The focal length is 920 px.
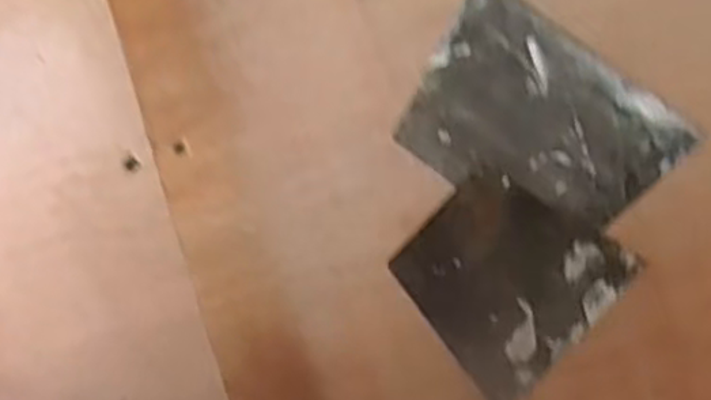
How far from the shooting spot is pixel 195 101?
500mm

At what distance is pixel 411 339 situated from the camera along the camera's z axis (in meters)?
0.484

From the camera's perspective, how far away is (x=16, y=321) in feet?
1.613

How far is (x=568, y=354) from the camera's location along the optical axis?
47.9cm

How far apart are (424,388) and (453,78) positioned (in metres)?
0.164

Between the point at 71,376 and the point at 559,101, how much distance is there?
29.8 centimetres

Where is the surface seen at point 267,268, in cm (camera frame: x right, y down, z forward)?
(-4.7, 3.7, 48.9)

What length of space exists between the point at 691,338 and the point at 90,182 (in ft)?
1.071

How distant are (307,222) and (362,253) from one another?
33 mm

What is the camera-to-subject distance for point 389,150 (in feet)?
1.617

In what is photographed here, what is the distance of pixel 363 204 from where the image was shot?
0.491 m

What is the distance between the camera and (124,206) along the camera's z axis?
49.8cm

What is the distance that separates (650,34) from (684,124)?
52mm

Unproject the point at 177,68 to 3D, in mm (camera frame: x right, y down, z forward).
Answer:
(-97, -71, 501)

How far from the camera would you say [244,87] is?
501 millimetres

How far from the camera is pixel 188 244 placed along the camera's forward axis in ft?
1.617

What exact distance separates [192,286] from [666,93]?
27.1cm

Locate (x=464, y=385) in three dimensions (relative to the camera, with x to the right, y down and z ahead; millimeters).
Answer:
(56, 96, 479)
